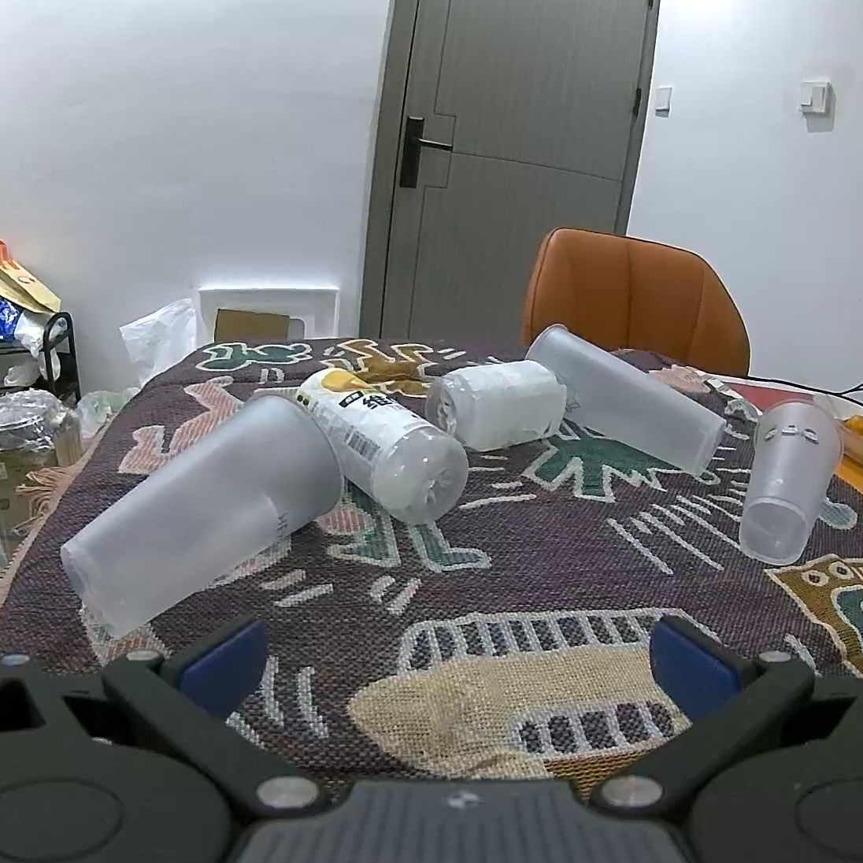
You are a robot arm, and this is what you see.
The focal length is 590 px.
Q1. Suppose the labelled plastic bottle at pixel (394,454) slid a tiny bit left within the picture. Would its on-screen distance from the frosted cup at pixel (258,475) grow?
Options: yes | no
A1. no

Q2. Taking x to grow rightward, would the offset dx = x_centre - x_object for the frosted cup be positive or negative?
Options: negative | positive
A2. positive

